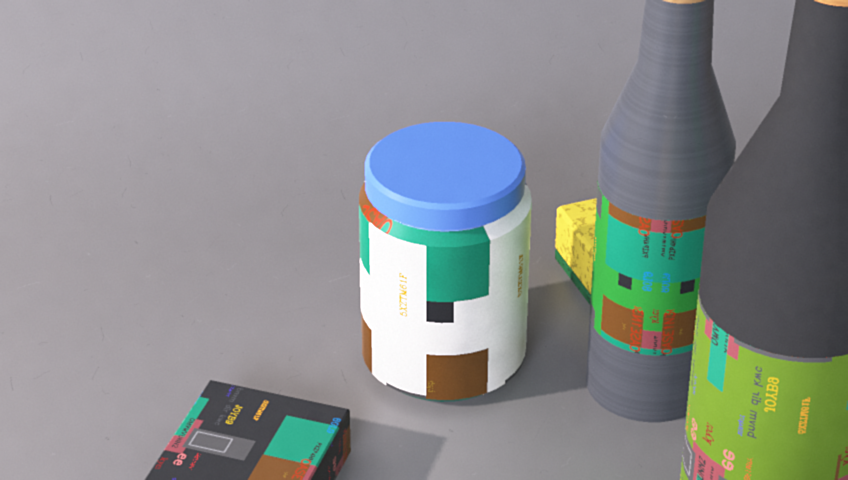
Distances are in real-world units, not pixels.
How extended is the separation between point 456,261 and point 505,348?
0.07 m

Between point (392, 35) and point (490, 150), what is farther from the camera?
point (392, 35)

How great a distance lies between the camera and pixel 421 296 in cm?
90.6

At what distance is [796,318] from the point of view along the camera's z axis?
0.72 meters

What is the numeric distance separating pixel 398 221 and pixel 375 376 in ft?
0.32

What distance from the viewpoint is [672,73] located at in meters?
0.84

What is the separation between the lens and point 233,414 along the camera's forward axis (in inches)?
35.35

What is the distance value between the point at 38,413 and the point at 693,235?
0.32 metres

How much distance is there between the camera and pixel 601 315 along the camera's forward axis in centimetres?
91.8

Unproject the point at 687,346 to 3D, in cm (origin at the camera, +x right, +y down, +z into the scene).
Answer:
(12.1, 4.9, 91.2)

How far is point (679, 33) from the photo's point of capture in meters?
0.83

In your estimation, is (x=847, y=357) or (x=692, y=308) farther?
(x=692, y=308)

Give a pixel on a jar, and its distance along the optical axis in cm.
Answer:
(444,260), 89.3 cm

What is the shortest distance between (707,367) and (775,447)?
0.131 ft

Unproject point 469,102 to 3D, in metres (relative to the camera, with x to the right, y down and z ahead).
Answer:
(0.027, -0.082, 1.176)

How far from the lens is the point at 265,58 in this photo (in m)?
1.22

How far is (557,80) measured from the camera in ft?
3.93

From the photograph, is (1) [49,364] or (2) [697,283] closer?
(2) [697,283]
